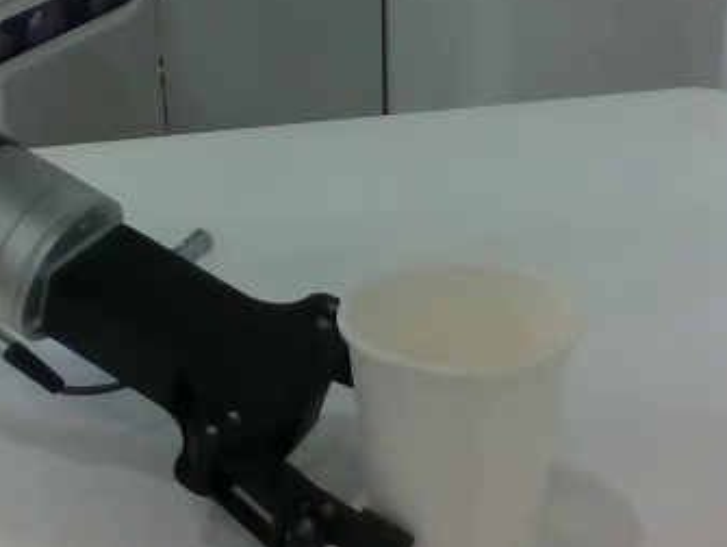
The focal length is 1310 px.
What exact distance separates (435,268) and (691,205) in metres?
0.313

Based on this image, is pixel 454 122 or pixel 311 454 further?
pixel 454 122

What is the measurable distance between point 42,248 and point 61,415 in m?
0.093

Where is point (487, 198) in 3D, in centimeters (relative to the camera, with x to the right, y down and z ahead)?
(6.6, -4.0, 69.9)

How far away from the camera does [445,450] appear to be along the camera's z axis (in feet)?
1.258

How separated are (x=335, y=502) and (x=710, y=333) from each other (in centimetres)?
22.9

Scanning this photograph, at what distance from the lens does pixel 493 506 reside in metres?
0.402

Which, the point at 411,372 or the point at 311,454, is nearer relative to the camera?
the point at 411,372

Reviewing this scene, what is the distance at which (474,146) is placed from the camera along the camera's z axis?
2.527 ft

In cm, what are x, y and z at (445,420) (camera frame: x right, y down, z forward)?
(2.3, 4.1, 37.7)

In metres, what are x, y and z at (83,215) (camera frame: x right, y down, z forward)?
(-0.095, -0.019, 0.443)

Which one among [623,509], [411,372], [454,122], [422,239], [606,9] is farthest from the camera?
[606,9]

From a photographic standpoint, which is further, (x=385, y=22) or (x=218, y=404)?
(x=385, y=22)

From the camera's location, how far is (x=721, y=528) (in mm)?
449

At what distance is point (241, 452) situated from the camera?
0.409m

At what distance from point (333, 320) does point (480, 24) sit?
1234 millimetres

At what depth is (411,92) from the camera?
191.8 centimetres

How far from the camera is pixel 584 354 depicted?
1.804ft

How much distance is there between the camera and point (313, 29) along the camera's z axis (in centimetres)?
200.1

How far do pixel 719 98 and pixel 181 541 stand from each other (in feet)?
1.782

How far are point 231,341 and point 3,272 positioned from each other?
8.1cm

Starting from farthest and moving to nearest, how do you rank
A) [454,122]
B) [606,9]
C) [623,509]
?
1. [606,9]
2. [454,122]
3. [623,509]

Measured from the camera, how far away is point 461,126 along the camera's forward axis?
0.797 meters
